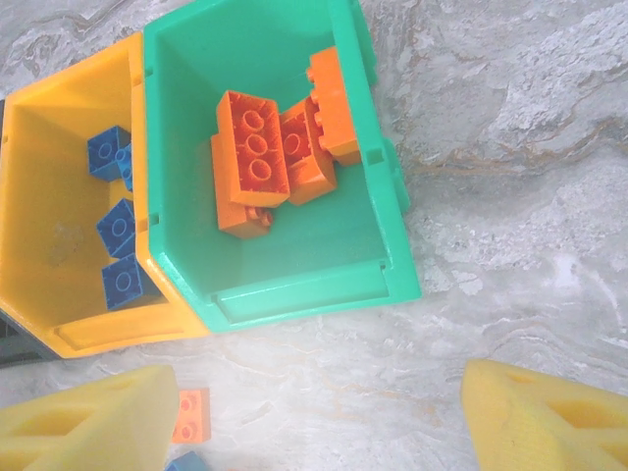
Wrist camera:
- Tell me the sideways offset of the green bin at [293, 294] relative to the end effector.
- Left: 1.2cm.
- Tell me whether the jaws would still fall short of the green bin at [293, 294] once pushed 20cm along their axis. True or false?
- False.
